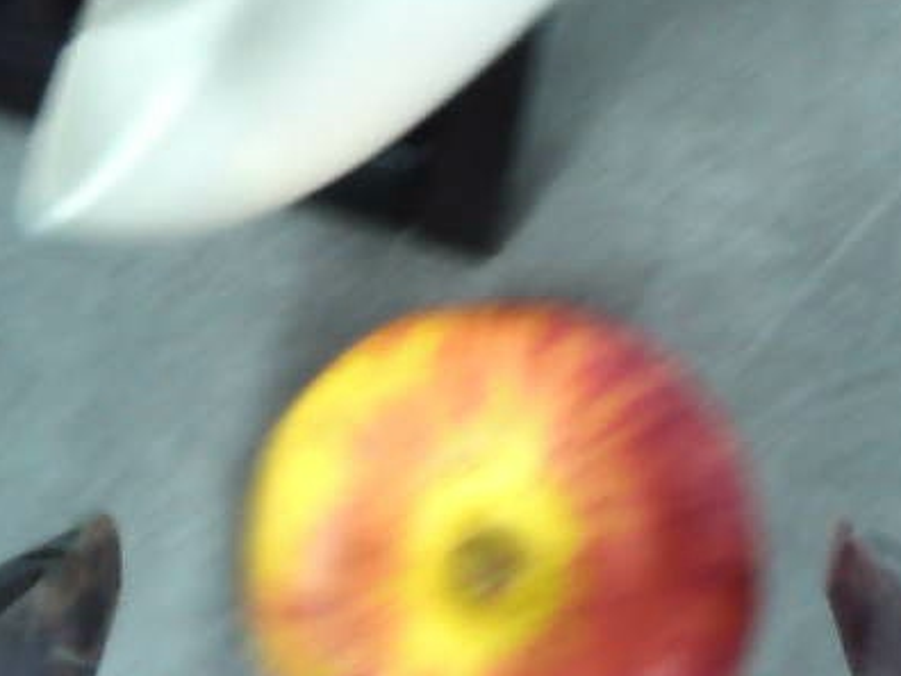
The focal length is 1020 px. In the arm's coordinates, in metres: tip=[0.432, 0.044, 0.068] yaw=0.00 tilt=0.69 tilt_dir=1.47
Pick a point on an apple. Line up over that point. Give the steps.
Apple: pixel (503, 542)
Spot straight below the gripper: (479, 545)
Gap right in the image ~ 0.002 m
Gap up in the image ~ 0.000 m
Image right, in the arm's axes = (cos(yaw), sin(yaw)) = (cos(0.00), sin(0.00)) = (1.000, 0.000)
Image up, in the arm's axes = (-sin(yaw), cos(yaw)) = (0.000, 1.000)
Move = gap right * image right + gap up * image up = 0.002 * (1.000, 0.000) + 0.000 * (0.000, 1.000) = (0.002, 0.000) m
New position = tip + move = (0.432, 0.044) + (0.002, 0.000) = (0.434, 0.044) m
Distance to move = sqrt(0.002**2 + 0.000**2) = 0.002 m
Lined up to begin with (within 0.02 m)? 0.002 < 0.02, so yes
